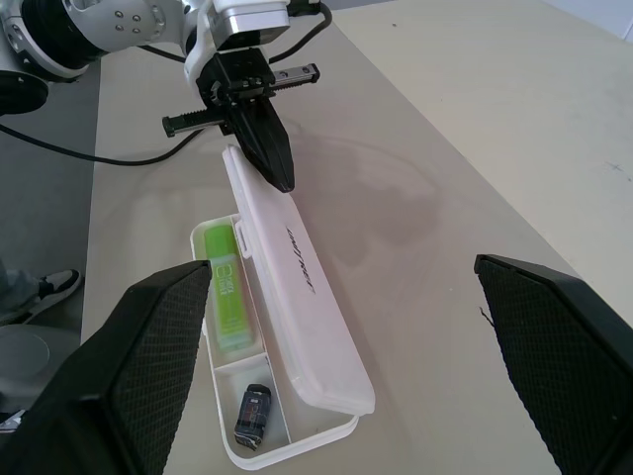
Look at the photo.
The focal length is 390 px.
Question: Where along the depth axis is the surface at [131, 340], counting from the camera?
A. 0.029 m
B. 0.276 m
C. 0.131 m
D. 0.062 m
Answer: D

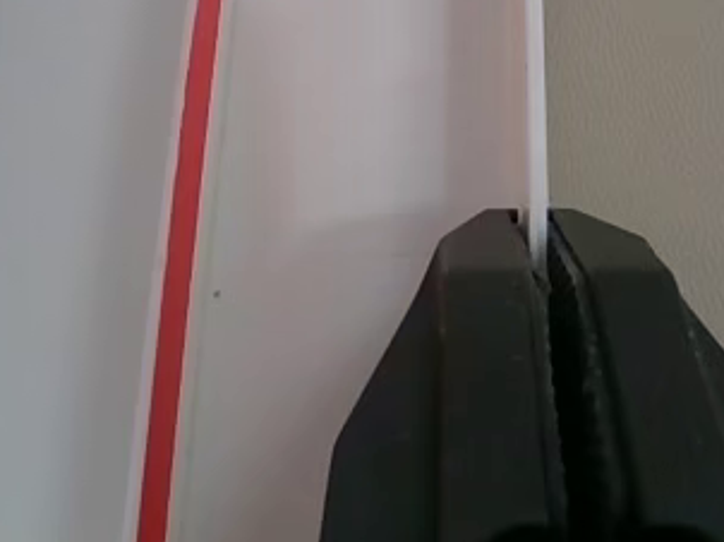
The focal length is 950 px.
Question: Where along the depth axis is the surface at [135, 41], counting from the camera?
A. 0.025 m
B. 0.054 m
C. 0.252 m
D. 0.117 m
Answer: D

